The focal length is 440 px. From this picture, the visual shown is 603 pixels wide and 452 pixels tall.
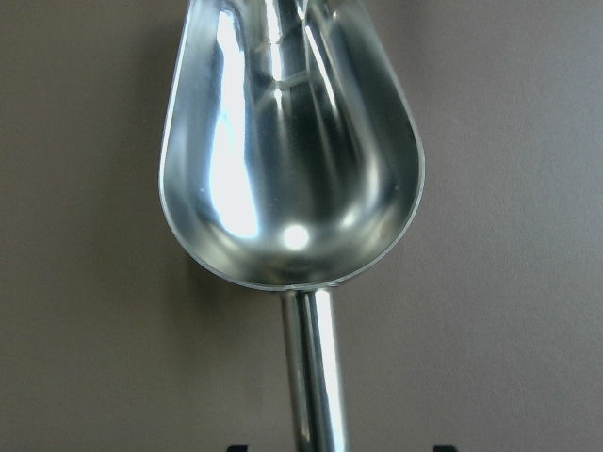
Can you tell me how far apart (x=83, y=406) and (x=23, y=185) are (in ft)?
0.342

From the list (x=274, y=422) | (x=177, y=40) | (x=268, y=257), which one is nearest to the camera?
(x=268, y=257)

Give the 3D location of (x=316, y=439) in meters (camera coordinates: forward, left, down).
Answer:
(0.173, -0.005, 0.085)

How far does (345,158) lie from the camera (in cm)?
17.6

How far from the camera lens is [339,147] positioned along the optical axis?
0.178 m

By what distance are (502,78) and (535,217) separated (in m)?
0.067

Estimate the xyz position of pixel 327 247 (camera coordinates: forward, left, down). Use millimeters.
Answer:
(168, -10, 9)

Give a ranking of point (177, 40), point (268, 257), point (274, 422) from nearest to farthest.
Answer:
1. point (268, 257)
2. point (274, 422)
3. point (177, 40)

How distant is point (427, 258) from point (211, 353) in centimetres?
10.4

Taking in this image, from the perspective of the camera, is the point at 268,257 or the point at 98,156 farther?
the point at 98,156

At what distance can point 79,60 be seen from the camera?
0.209 m

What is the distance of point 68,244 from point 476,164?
0.189 m

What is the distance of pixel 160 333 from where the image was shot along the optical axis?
192 mm

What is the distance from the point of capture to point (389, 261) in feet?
0.637

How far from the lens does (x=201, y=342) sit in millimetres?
192

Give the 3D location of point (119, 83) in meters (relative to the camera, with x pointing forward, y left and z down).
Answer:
(0.207, 0.087, -0.067)

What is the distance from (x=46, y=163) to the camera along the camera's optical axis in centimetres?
20.3

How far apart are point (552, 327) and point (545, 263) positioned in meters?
0.028

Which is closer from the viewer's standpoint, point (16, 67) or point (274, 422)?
point (274, 422)

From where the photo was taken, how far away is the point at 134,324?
193 mm

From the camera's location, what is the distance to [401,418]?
18.6 cm

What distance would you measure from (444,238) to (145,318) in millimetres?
138

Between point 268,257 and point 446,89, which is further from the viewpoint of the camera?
point 446,89
